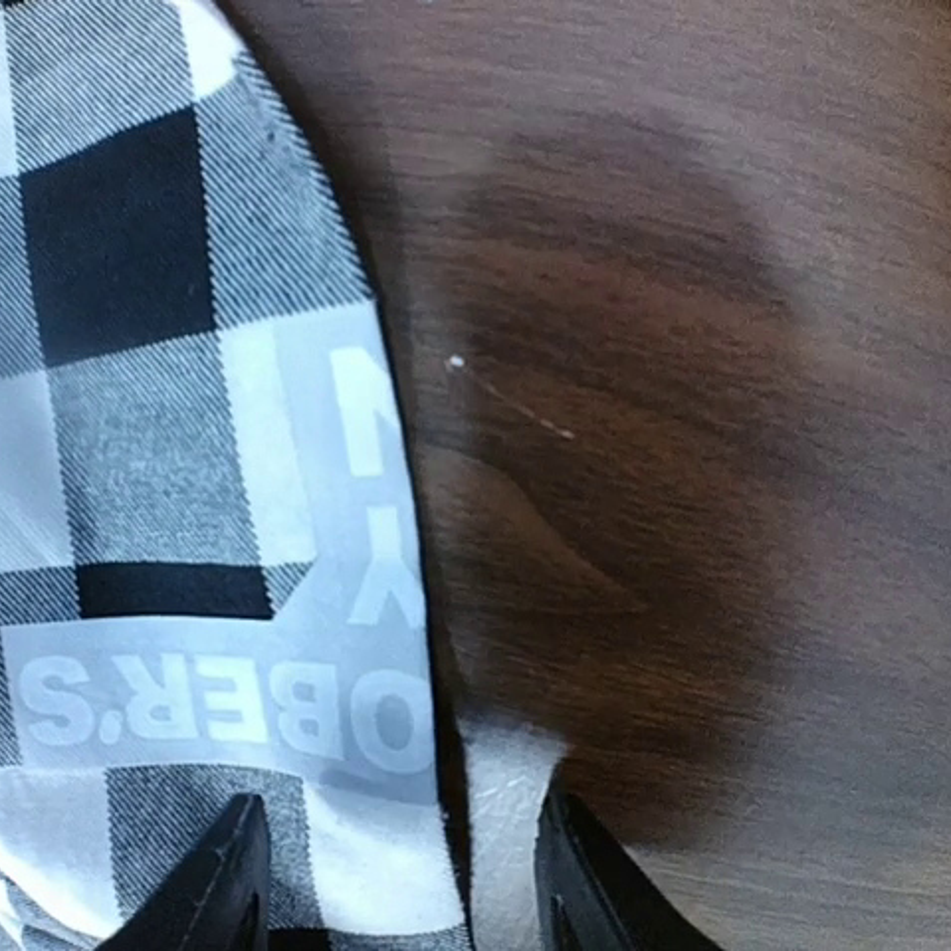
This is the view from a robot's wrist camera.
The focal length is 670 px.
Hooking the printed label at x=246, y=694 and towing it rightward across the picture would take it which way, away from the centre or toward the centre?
Toward the centre.
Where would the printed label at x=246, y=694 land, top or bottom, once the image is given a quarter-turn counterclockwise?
Bottom.
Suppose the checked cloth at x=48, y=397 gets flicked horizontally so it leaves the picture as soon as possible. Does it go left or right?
Left.
